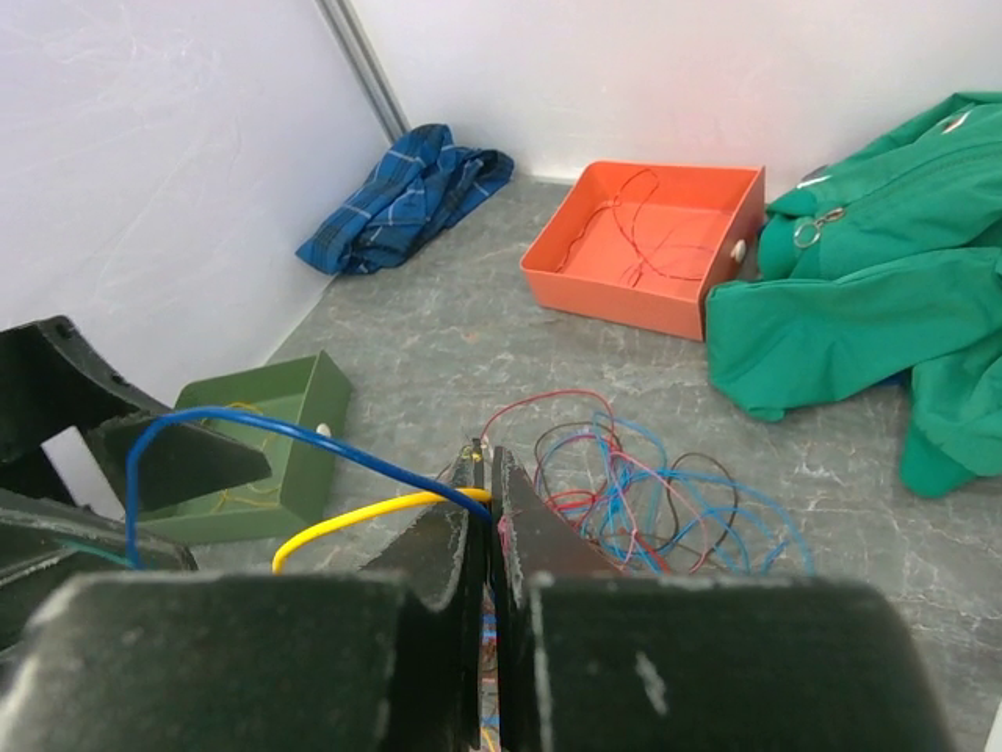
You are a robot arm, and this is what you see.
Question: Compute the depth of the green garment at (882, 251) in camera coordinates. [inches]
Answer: Maybe 17.5 inches.

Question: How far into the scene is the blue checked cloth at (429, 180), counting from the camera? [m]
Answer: I'd estimate 0.812 metres.

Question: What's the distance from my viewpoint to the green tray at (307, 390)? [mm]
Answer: The green tray at (307, 390) sits about 622 millimetres away.

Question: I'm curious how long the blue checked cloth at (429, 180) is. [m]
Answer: close to 0.258 metres

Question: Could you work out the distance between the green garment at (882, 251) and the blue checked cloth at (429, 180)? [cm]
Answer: 54.9 centimetres or so.

